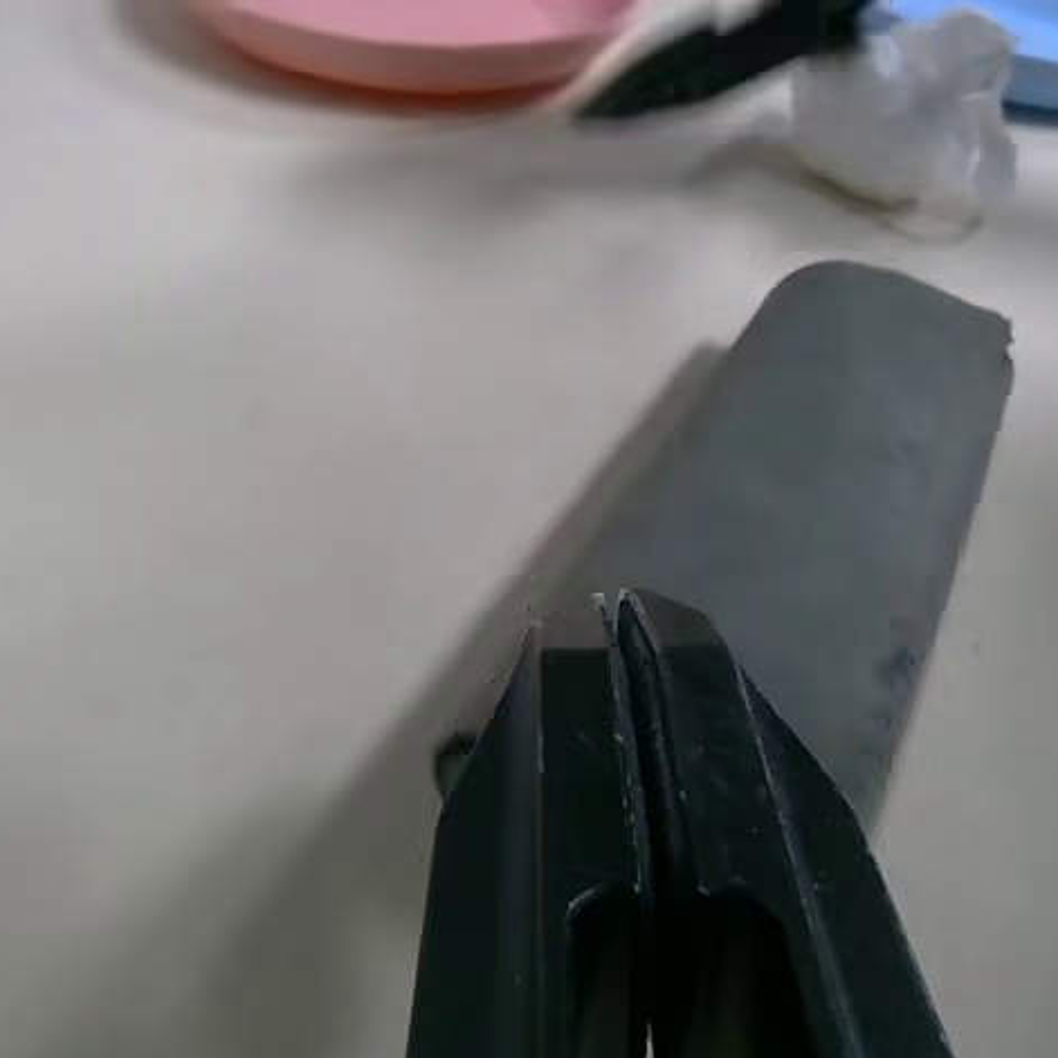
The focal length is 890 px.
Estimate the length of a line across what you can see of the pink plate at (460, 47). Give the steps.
Real size ~ 12.8 cm
Edges: (236, 47), (603, 47)
Size in the image = 603 - 236 = 367 px
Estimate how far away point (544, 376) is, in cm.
21.0
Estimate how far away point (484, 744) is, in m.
0.070
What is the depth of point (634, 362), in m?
0.218
